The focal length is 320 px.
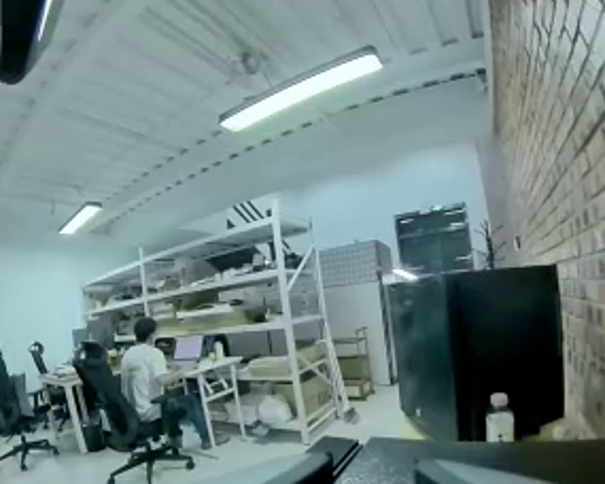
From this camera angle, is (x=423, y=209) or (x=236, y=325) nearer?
(x=236, y=325)

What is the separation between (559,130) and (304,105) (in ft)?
7.948

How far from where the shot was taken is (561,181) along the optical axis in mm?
776

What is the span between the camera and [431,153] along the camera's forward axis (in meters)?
3.923

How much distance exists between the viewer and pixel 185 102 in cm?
274.3

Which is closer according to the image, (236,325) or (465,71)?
(465,71)

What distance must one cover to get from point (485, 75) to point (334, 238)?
2648 mm

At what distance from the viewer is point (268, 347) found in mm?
3850

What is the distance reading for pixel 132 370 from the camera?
2.342 m

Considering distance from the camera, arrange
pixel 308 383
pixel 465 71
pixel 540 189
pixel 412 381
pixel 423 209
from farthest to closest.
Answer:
1. pixel 423 209
2. pixel 308 383
3. pixel 465 71
4. pixel 540 189
5. pixel 412 381

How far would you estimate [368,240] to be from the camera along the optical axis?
153.96 inches

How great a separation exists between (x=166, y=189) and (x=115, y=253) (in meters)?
1.265

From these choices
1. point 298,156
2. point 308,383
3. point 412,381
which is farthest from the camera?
point 298,156

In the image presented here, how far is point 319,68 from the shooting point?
188.3 cm

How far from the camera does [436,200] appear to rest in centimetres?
384.9

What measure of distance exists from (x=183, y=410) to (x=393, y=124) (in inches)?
121.79

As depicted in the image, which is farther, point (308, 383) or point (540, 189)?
point (308, 383)

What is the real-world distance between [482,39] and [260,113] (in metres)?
1.703

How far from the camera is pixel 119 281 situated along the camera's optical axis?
420.4cm

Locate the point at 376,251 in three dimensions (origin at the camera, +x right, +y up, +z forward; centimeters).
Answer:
(90.2, -10.4, 384.4)

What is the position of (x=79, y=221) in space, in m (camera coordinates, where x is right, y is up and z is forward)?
(-2.707, 0.319, 3.671)

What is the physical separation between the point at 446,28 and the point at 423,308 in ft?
7.159

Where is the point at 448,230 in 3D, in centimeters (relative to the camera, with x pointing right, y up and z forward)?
(181.8, 19.0, 375.2)
